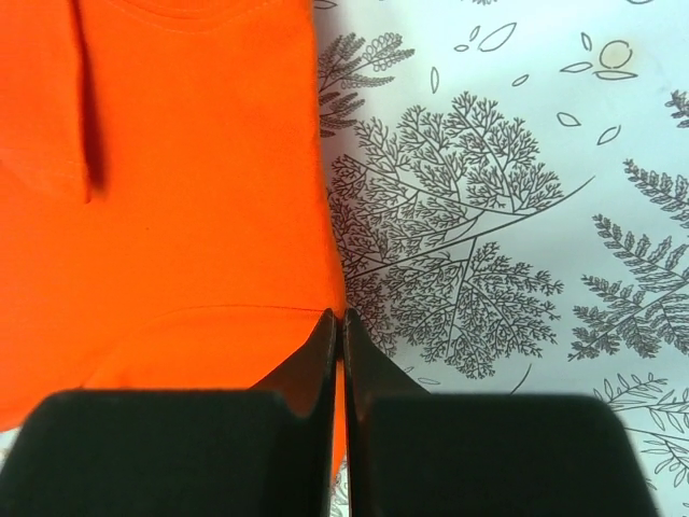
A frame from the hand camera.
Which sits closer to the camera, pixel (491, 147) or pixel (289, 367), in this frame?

pixel (289, 367)

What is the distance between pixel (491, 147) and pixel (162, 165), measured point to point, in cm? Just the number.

12.7

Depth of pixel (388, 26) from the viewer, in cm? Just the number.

13.1

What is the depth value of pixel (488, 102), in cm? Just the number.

13.0

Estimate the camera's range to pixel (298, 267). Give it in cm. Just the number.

16.9

